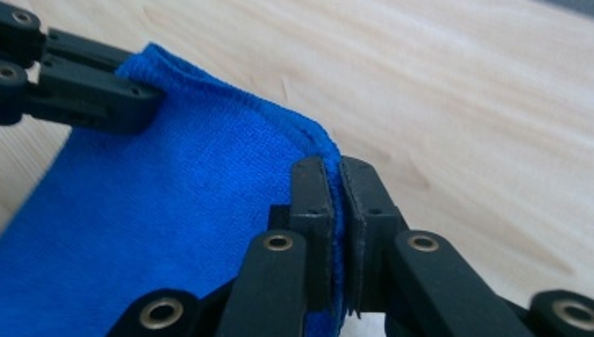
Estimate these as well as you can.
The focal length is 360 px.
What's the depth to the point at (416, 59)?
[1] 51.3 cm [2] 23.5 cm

2

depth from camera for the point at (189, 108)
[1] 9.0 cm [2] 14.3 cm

2

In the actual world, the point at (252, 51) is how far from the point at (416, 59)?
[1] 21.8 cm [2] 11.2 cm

2

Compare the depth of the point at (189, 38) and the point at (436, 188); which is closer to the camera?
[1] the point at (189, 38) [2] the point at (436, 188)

2

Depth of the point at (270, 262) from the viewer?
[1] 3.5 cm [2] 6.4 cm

2

